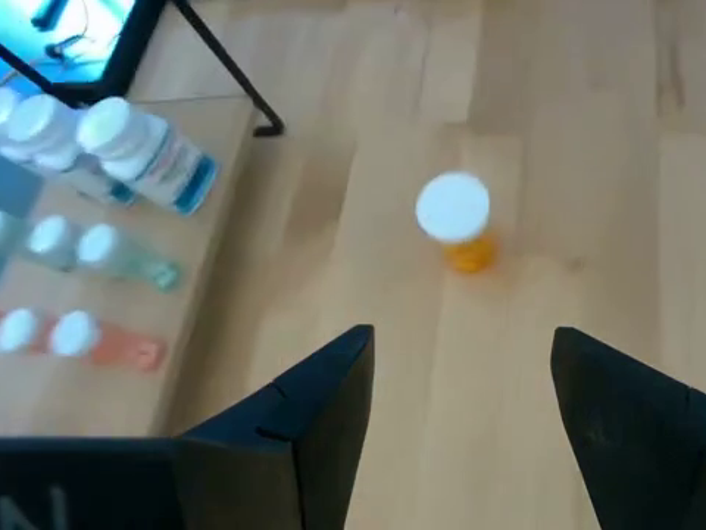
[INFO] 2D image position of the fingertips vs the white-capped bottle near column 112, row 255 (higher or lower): lower
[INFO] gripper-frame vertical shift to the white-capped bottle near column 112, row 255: down by 39 mm
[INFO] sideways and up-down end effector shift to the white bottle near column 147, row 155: left by 199 mm and up by 19 mm
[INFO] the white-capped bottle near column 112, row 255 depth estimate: 304 mm
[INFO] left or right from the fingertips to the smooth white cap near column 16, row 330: left
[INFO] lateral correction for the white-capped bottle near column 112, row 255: left
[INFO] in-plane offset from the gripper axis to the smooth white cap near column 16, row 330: left by 261 mm and down by 79 mm
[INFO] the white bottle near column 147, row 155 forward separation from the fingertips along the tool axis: 235 mm
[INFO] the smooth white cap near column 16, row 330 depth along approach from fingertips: 163 mm
